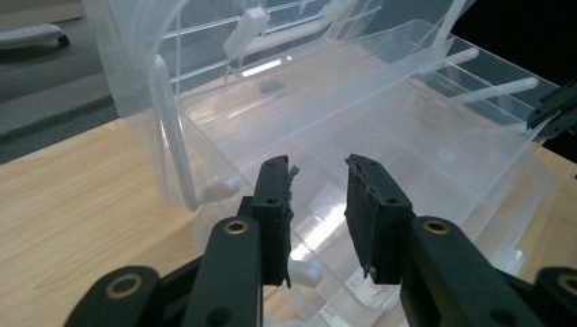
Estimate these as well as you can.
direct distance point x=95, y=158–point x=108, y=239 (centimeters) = 12.3
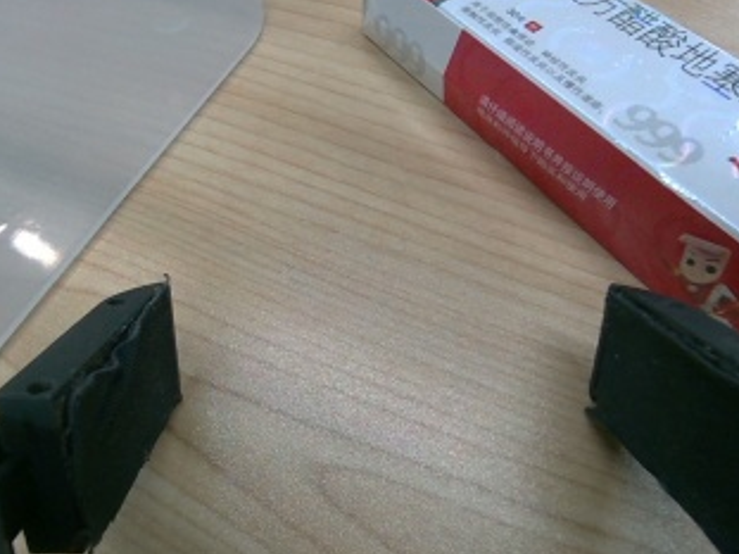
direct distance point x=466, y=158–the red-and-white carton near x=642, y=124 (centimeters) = 4.0
